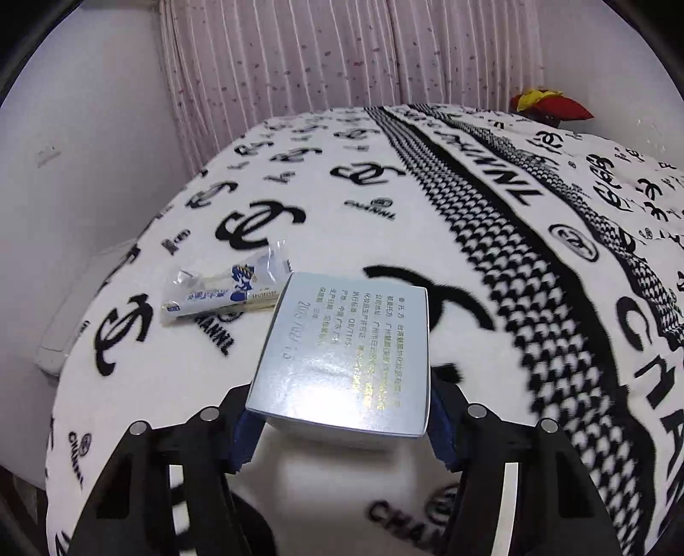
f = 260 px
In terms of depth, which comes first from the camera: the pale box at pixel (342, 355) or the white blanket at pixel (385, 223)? the pale box
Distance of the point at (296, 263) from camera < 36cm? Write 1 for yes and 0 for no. 1
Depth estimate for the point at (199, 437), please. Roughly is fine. 6cm
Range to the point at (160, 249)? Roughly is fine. 30cm
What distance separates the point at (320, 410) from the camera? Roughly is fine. 8cm
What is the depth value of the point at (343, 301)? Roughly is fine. 10cm
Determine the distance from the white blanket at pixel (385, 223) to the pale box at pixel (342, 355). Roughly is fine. 20cm
